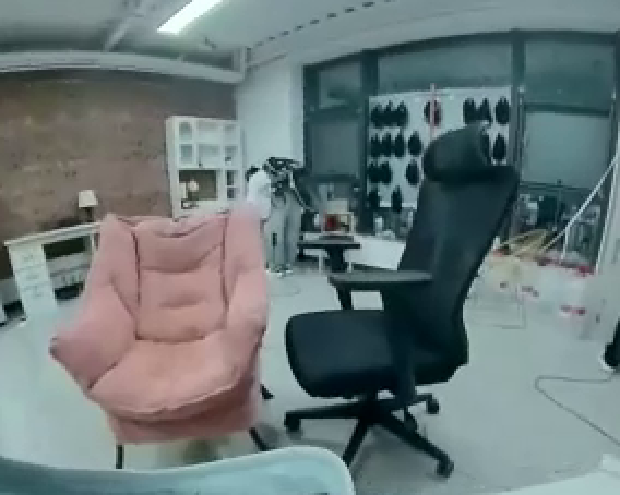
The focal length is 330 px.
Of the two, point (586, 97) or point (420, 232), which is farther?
point (586, 97)

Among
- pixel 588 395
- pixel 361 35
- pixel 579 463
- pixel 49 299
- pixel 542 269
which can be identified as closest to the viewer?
pixel 579 463

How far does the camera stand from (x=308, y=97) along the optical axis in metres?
4.40

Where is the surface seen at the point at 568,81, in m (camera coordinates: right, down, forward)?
(2.209, -1.637, 2.436)

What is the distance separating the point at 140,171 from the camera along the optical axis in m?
3.87

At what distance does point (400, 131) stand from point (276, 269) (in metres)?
2.06

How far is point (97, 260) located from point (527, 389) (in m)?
2.02

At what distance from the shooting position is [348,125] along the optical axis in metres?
4.06

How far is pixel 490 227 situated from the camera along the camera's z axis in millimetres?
827

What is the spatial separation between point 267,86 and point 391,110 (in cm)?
170.5

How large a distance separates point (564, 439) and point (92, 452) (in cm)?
196.6

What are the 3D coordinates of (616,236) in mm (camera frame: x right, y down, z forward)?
(2100, -211, 1783)

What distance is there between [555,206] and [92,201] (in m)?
4.65

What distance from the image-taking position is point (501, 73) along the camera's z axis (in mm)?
2845

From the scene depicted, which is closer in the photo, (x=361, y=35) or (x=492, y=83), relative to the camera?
(x=492, y=83)

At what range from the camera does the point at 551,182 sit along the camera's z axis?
2.61 m

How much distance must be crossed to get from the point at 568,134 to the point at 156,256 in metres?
3.29

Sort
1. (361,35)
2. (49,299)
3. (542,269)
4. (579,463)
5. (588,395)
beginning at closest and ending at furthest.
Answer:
(579,463), (588,395), (542,269), (49,299), (361,35)

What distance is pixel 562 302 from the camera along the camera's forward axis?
2.07m

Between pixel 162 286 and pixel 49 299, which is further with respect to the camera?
pixel 49 299

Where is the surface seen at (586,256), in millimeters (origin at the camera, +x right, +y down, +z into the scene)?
(2403, -60, 2367)

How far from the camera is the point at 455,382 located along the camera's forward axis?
145.5 cm

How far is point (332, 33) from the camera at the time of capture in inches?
143.87
